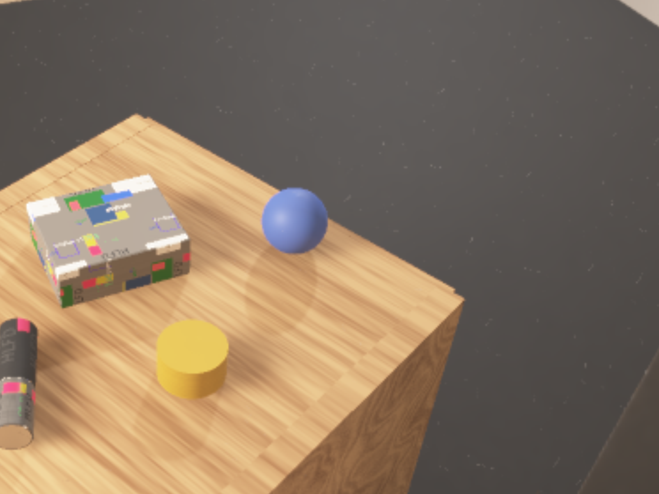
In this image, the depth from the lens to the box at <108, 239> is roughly 0.531 meters.
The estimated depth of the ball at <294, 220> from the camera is 0.555 meters.
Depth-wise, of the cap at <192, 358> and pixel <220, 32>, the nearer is the cap at <192, 358>.
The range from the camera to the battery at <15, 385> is 0.456 meters.
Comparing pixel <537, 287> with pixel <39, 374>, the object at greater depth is pixel <537, 287>.
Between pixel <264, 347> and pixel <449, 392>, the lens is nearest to pixel <264, 347>.
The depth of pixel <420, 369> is 0.567 meters.
